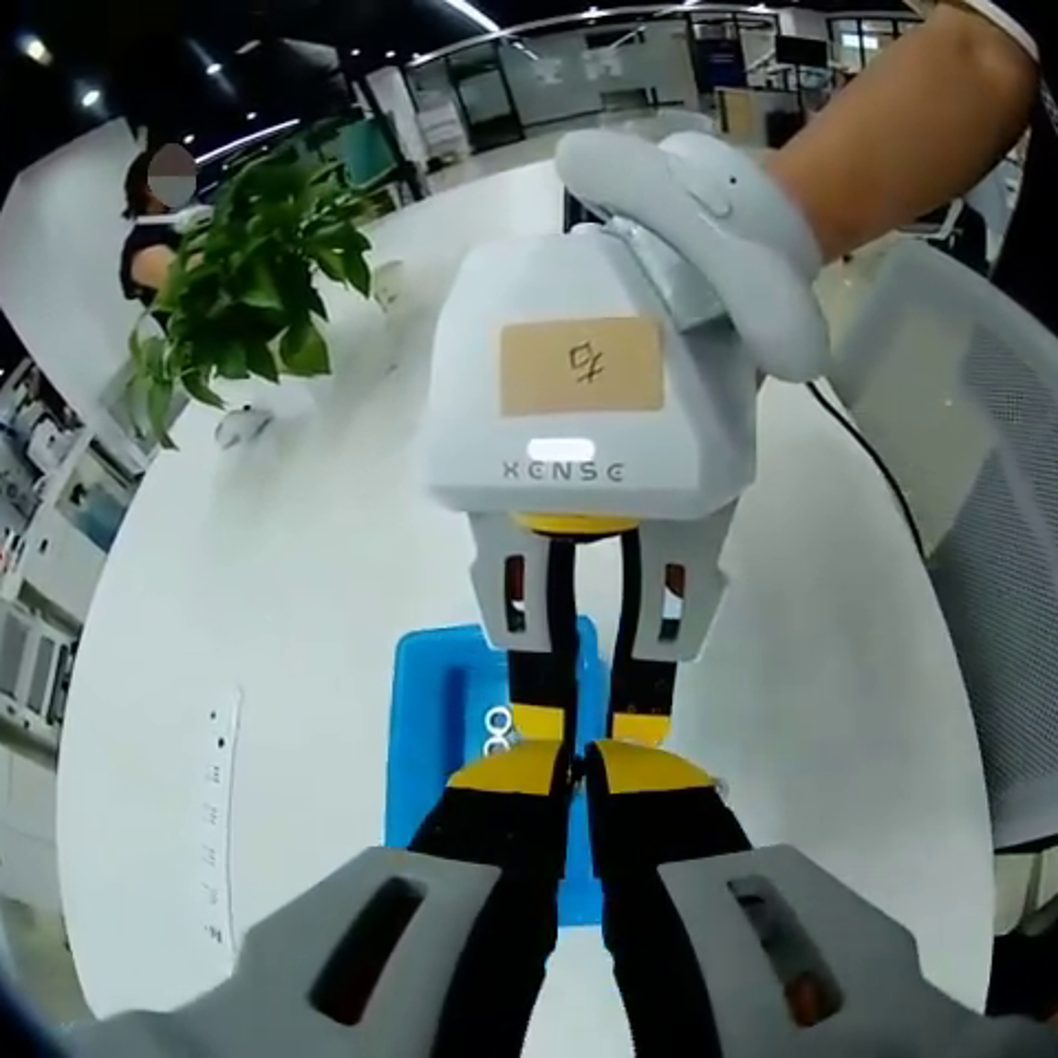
Question: Take the blue container at [450, 677] as the reference point: in the frame, is the tan sticker at [563, 364] up or down from it?
Answer: Up.

Question: camera-relative depth of the tan sticker at [563, 364] versus the blue container at [450, 677]: closer or farther?
Answer: Closer.

